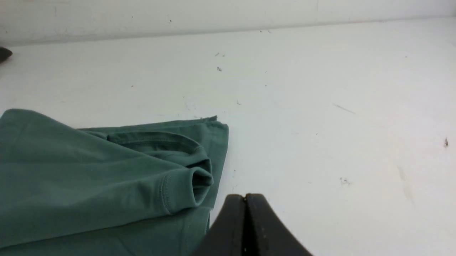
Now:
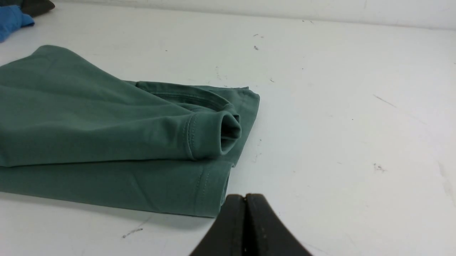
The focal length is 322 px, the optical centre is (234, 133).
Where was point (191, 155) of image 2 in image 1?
[169, 213]
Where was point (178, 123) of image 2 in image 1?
[152, 187]
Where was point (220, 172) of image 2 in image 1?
[199, 222]
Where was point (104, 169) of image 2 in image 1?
[91, 238]
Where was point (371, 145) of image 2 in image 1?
[336, 158]
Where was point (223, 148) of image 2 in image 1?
[197, 200]
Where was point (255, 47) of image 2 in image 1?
[219, 68]
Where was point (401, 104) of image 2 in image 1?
[359, 109]
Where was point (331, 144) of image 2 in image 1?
[299, 164]
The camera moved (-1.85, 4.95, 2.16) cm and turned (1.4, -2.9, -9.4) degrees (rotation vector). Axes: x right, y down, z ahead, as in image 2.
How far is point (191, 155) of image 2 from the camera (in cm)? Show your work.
Same point in image 1: (169, 213)
Lens distortion: small
Corrected for the turn = (169, 213) rotated by (-1.4, 2.9, 9.4) degrees = (173, 210)
Disparity in y = 210 − 155 = 55 px
Pixels from centre = 210 − 133 = 77 px
Depth = (focal length × move down − pixels from centre × move ahead) ÷ disparity = (322 × 4.95 − 77 × 2.16) ÷ 55 = (1593.9 − 166.32) ÷ 55 = 1427.58 ÷ 55 = 26.0 cm
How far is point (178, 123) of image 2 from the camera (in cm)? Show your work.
Same point in image 1: (152, 187)
Lens distortion: small
Corrected for the turn = (152, 187) rotated by (-1.4, 2.9, 9.4) degrees = (161, 182)
Disparity in y = 182 − 123 = 59 px
Pixels from centre = 182 − 133 = 49 px
Depth = (focal length × move down − pixels from centre × move ahead) ÷ disparity = (322 × 4.95 − 49 × 2.16) ÷ 59 = (1593.9 − 105.84) ÷ 59 = 1488.06 ÷ 59 = 25.2 cm
